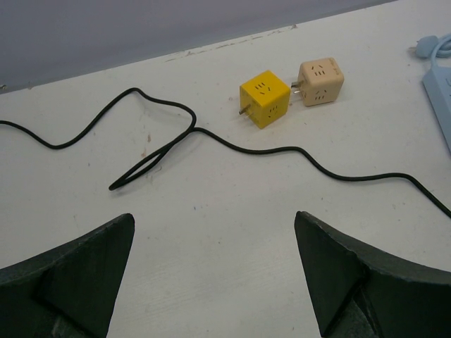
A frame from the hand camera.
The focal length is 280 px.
Q1. Tell me: right or left, which way does the beige cube near [321, 81] have to move to be centred across the width of the photo?
A1. Left

Q2. So in this frame, is the gripper off to the right or the left of the yellow cube near [265, 98]?
A2. Left

